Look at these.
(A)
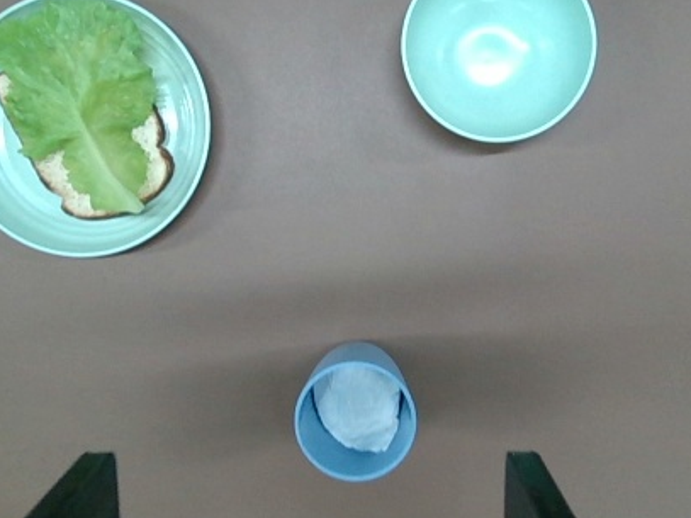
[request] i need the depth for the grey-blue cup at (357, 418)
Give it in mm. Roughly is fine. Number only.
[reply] 480
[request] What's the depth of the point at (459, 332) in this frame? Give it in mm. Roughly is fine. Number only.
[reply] 527
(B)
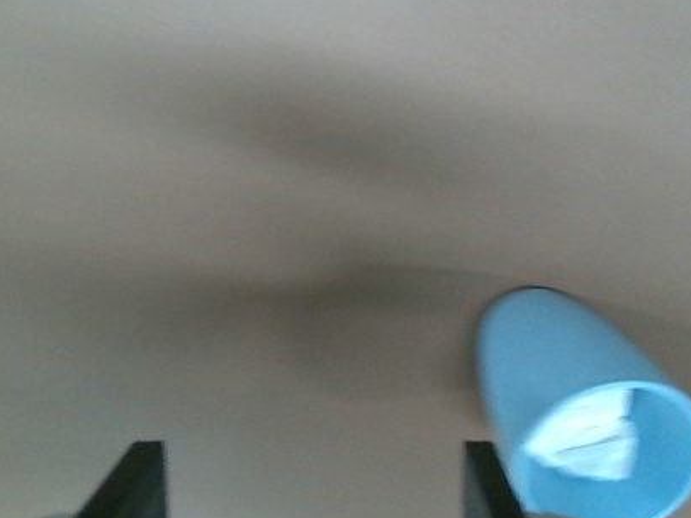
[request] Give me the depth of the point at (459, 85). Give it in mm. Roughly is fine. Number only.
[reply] 303
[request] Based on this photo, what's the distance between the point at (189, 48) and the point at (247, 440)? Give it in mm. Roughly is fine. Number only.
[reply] 214
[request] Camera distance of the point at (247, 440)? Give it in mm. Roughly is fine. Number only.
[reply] 375
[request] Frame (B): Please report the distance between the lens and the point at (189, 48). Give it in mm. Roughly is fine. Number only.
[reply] 291
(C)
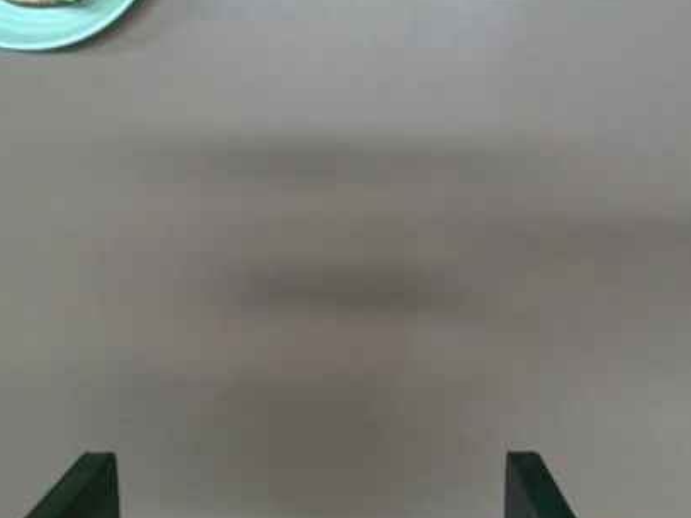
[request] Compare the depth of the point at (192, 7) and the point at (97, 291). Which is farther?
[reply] point at (97, 291)
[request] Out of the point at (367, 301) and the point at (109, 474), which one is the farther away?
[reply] point at (367, 301)
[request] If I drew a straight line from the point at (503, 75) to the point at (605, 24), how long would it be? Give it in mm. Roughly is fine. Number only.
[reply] 74
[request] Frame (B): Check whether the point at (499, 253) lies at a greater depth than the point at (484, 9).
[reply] Yes.
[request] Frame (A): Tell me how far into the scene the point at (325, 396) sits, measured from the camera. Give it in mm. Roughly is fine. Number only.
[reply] 481
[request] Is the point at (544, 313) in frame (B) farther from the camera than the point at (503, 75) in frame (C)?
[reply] No.
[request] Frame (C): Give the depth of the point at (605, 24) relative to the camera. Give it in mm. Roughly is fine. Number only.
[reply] 425
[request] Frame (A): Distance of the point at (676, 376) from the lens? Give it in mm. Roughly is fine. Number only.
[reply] 526
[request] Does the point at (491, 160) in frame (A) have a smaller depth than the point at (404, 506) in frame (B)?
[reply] No.
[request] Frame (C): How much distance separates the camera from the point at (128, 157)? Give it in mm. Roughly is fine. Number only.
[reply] 469
